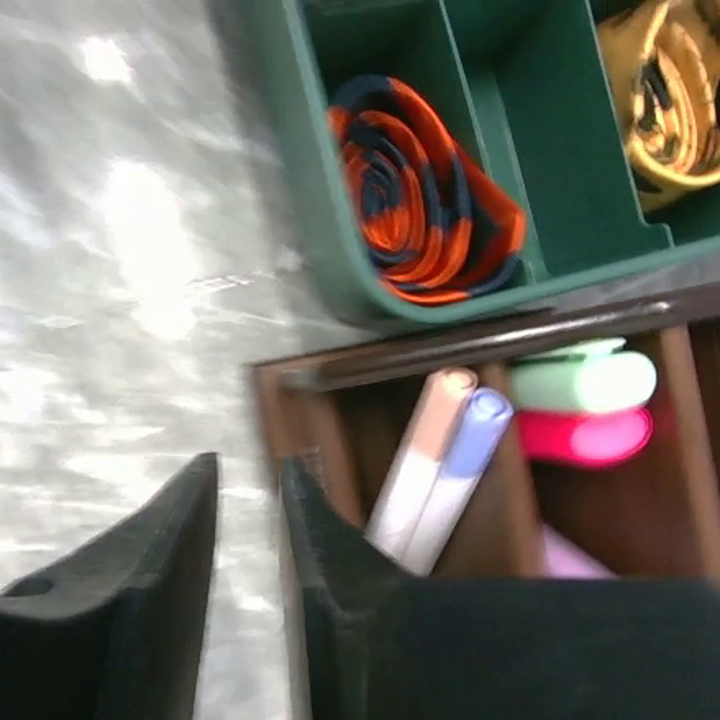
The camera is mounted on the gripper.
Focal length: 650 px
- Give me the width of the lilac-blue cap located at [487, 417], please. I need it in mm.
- approx. 12 mm
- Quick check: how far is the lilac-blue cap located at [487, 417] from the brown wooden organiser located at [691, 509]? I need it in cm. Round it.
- approx. 6 cm
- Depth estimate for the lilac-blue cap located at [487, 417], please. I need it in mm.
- approx. 183 mm
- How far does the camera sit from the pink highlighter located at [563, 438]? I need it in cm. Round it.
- approx. 18 cm
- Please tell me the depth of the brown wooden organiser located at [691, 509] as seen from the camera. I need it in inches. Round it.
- approx. 7 in
